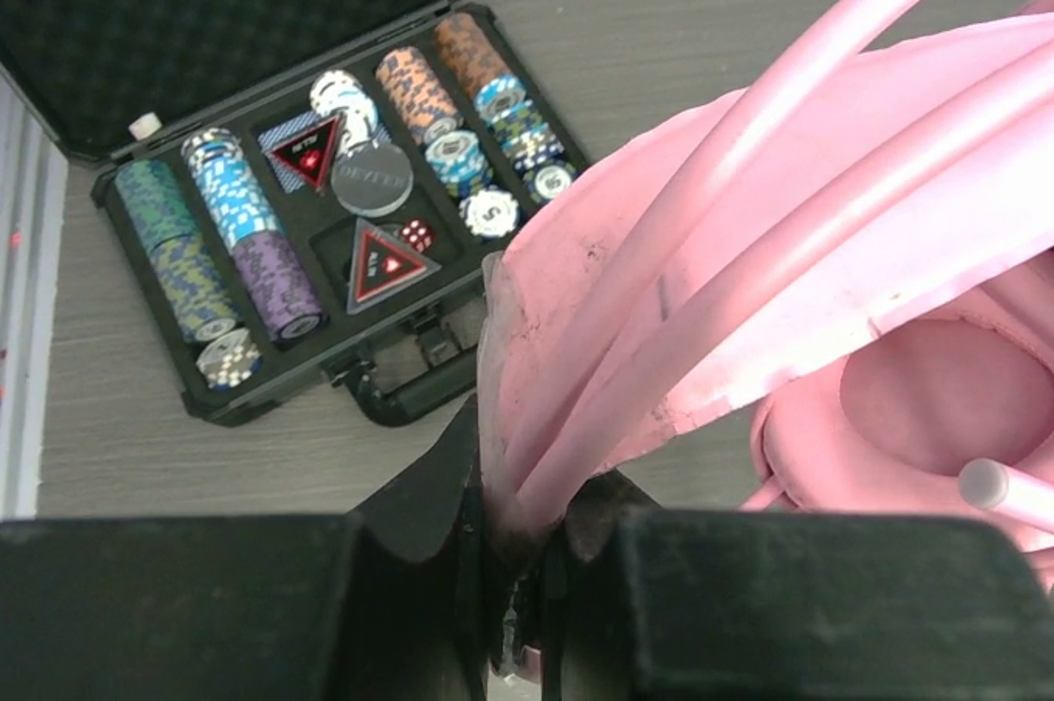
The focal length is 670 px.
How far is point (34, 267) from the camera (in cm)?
53.8
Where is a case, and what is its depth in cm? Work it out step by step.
Position in the image: (193, 41)
Opposite edges: (111, 222), (470, 3)
Span in the image = √((470 − 111)² + (222 − 3)²) = 421 px
Real span ≈ 31.6 cm
Distance from the camera = focal length × real span ÷ span in the image = 670 × 31.6 ÷ 421 = 50.3 cm
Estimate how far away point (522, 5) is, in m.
0.600
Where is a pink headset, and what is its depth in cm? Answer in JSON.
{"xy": [874, 247], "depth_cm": 8.7}
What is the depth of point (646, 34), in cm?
59.3
